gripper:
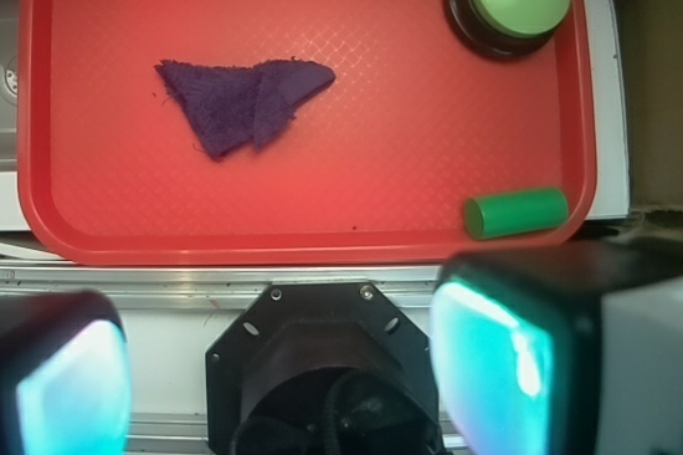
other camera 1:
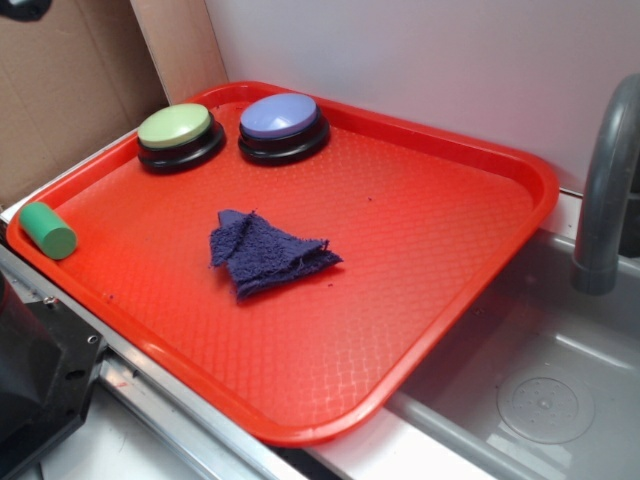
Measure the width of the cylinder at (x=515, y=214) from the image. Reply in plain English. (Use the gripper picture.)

Approximately 1.1 inches.

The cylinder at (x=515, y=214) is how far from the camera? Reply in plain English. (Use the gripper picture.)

Somewhere near 10.6 inches.

